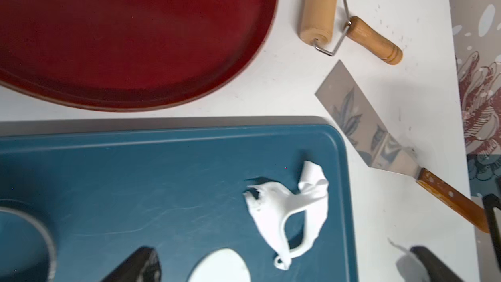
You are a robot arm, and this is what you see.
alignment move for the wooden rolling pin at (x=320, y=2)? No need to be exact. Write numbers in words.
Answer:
right by four centimetres and up by four centimetres
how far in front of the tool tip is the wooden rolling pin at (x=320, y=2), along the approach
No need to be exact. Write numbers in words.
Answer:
twenty-eight centimetres
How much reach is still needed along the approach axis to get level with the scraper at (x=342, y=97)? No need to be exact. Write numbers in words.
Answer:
twenty-eight centimetres
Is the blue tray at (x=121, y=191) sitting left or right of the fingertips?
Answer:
left
